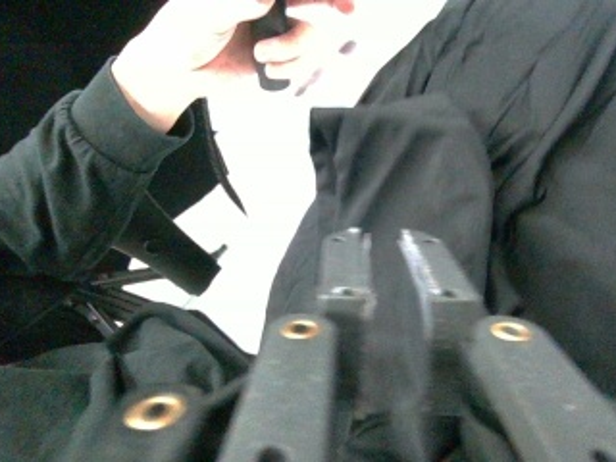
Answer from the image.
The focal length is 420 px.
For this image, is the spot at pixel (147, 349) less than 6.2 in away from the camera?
no
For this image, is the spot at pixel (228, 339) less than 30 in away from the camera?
yes
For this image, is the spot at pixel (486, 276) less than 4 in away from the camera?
no
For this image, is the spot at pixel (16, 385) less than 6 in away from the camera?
no
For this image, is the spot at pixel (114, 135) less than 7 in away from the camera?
no
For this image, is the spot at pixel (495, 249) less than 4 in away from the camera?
no
